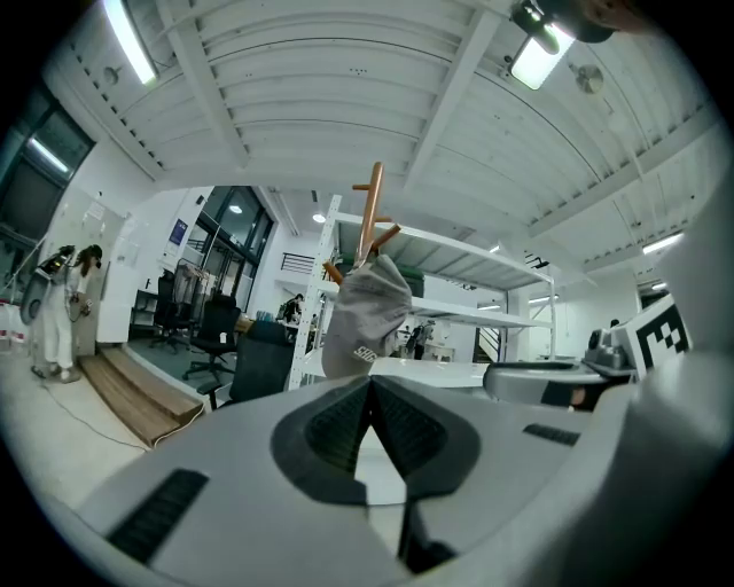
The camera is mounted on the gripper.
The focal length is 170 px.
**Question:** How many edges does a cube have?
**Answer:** 12 edges

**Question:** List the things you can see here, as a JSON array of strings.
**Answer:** ["grey cap", "wooden stand", "gripper fingers", "white metal shelving", "office chairs", "person", "wooden steps", "ceiling lights", "windows", "black and white marker"]

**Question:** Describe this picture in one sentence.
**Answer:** A wide-angle view from a gripper shows a grey cap hanging on a brown wooden stand, with white metal shelving, office chairs and a person in a white-ceilinged workspace behind it.

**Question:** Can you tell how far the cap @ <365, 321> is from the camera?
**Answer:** 27 centimeters.

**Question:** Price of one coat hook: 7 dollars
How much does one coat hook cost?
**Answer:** 7 dollars

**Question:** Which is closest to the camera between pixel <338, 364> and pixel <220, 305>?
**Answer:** Pixel <338, 364>.

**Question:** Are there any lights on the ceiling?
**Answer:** Yes, there are lit lights on the ceiling.

